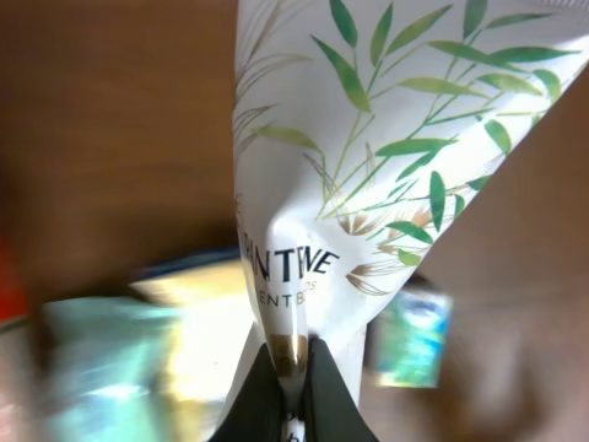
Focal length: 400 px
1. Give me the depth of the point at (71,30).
Roughly 10.2 inches.
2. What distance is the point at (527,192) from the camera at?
The camera is 13.5 inches from the point at (527,192).
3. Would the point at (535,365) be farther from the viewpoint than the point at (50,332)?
yes
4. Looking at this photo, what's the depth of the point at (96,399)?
Maybe 9.7 inches.
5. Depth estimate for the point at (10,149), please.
About 10.1 inches from the camera.
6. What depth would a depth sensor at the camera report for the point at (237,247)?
About 11.5 inches from the camera.
